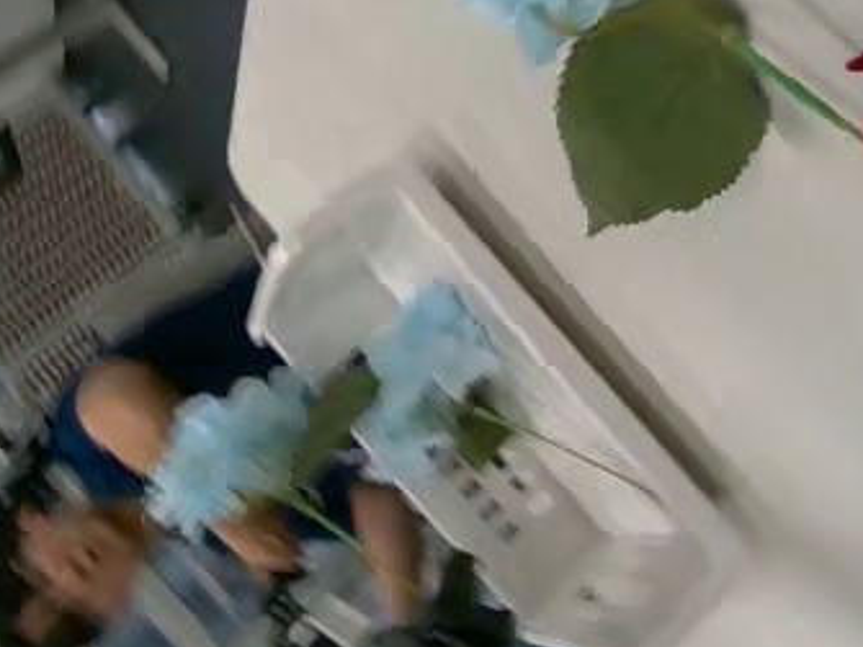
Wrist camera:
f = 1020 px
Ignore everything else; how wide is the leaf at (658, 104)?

8.0 centimetres

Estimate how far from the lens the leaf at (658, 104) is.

39.8 centimetres

